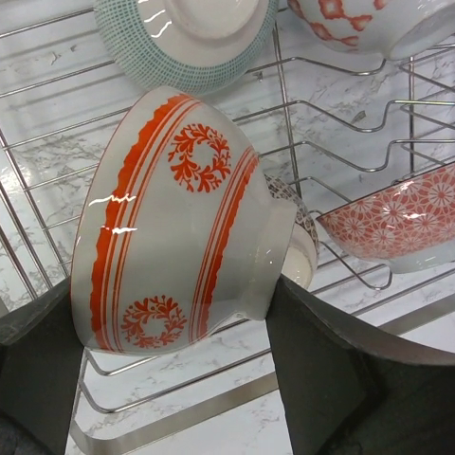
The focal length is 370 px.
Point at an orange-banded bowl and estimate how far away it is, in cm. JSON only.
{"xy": [183, 218], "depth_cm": 11.1}
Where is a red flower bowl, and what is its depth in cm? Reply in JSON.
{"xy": [411, 223], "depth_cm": 21.9}
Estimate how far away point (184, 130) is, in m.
0.12
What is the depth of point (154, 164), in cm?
11.1
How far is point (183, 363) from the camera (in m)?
0.37
